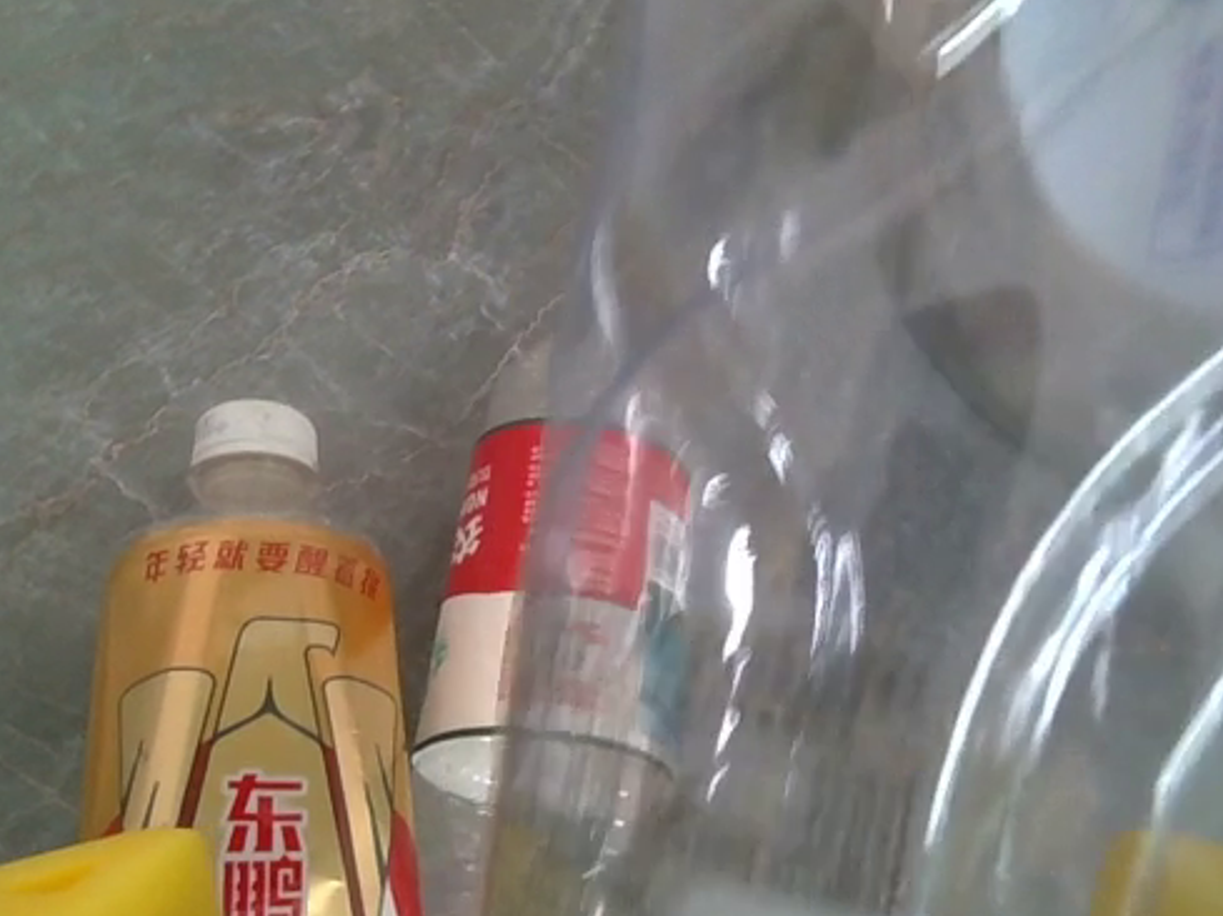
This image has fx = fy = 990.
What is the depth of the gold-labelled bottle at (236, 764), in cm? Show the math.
Actual size ≈ 6.2 cm
Endpoints: (85, 780), (406, 748)
Size in pixels = √((406 - 85)² + (780 - 748)²) = 323 px
Depth = focal length · actual size / size in pixels = 990 · 6.2 / 323 = 19.0 cm
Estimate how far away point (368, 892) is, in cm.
19.0
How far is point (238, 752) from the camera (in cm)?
18.8
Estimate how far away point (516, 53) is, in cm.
43.3
